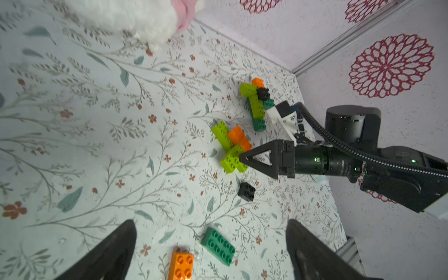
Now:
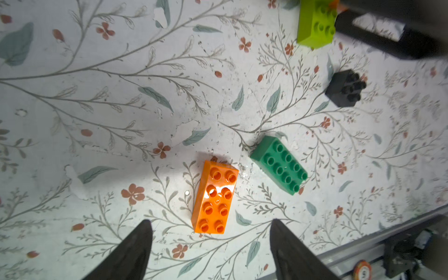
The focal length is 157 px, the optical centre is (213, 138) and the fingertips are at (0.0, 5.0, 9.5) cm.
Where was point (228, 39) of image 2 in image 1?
[183, 176]
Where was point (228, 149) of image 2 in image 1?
[186, 240]
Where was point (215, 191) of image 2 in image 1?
[180, 273]
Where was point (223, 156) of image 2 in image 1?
[184, 246]
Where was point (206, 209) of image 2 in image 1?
out of view
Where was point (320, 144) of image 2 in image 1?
[241, 226]
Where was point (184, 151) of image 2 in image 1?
[159, 247]
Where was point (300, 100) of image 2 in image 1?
[225, 201]
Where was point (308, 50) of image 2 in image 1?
[225, 174]
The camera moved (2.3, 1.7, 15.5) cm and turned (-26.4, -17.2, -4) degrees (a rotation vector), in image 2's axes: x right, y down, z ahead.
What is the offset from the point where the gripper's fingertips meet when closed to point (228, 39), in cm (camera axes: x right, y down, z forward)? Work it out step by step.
Same point in image 1: (183, 176)
Lens distortion: small, but non-square pixels can throw off triangulation
Estimated depth: about 15.9 cm
Right of the camera: about 1.6 cm
Down from the camera: about -9.5 cm
From the fingertips = (right, down, depth) - fingertips = (1.6, -9.5, 15.9) - (0.0, 5.0, 9.5) = (1.6, -14.5, 6.4) cm
Between the fingers? no
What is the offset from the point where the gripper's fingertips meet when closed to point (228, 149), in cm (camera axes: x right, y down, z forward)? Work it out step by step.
Same point in image 1: (186, 240)
Lens distortion: small
With the camera's turn undone = (186, 240) rotated by (26.4, 17.2, 4) degrees = (231, 155)
Parallax in y = 155 - 149 = 6 px, too small to triangulate
Estimated depth: about 17.1 cm
Right of the camera = (x - centre x) * depth / focal length = (228 - 213) * 17.1 / 157 = 1.6 cm
Down from the camera = (y - centre y) * depth / focal length = (149 - 138) * 17.1 / 157 = 1.2 cm
From the fingertips = (right, down, depth) - fingertips = (1.6, 1.2, 17.1) - (0.0, 5.0, 9.5) = (1.6, -3.8, 7.6) cm
Between the fingers? no
